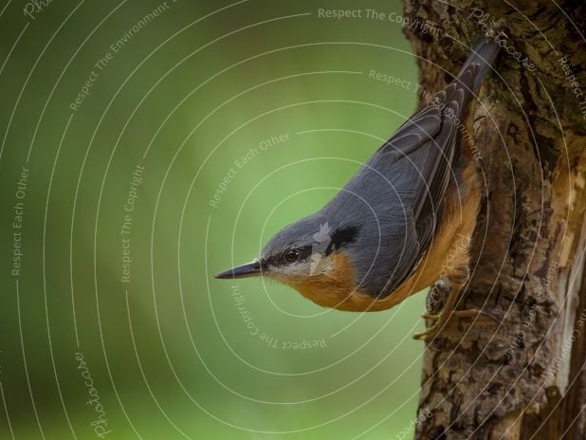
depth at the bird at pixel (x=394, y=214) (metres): 0.385
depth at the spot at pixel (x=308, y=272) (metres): 0.372
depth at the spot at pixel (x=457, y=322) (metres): 0.408
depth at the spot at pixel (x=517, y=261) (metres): 0.399
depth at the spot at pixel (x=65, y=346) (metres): 0.416
